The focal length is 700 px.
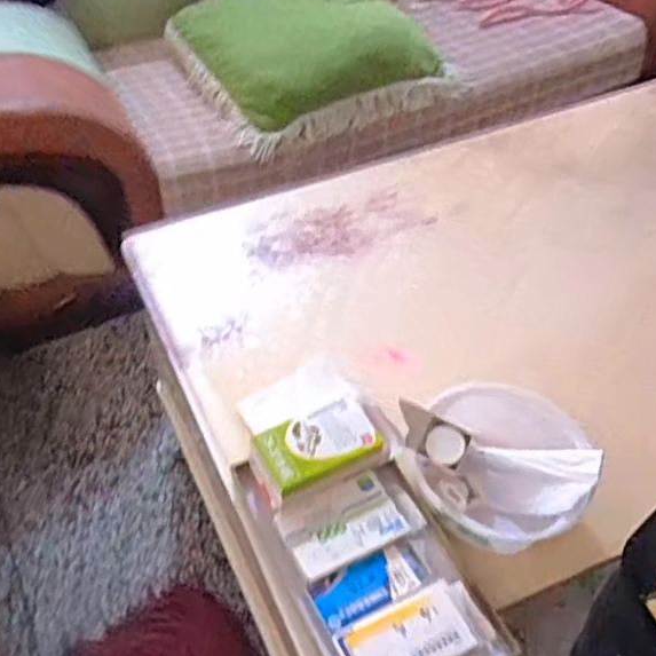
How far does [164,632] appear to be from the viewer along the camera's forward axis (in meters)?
1.086

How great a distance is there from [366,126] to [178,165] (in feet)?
1.371

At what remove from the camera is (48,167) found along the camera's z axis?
1.267 meters

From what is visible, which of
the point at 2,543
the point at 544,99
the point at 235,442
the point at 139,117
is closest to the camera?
the point at 235,442

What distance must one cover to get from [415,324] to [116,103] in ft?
2.626

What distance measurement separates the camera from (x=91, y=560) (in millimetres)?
1203

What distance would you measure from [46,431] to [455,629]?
101.2 cm

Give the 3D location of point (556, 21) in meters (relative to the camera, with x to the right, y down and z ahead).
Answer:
(0.547, -0.739, 1.835)

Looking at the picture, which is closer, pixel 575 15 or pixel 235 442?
pixel 235 442

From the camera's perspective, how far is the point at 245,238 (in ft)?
3.447

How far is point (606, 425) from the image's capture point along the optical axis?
88.3 centimetres

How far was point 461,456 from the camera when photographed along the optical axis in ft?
2.413

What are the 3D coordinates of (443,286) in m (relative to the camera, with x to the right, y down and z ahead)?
(0.169, -0.058, 1.083)

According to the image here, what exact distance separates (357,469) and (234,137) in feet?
3.077

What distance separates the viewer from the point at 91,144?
1.263 meters

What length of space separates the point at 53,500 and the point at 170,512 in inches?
8.92

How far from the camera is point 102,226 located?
1.402 m

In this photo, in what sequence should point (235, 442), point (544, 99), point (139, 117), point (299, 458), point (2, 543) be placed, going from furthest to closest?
point (544, 99), point (139, 117), point (2, 543), point (235, 442), point (299, 458)

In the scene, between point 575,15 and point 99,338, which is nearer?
point 99,338

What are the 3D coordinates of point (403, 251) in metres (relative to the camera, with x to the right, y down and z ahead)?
(0.111, -0.114, 1.106)

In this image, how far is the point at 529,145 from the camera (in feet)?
3.914

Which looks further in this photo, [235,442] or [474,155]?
[474,155]

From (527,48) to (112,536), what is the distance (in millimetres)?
1399
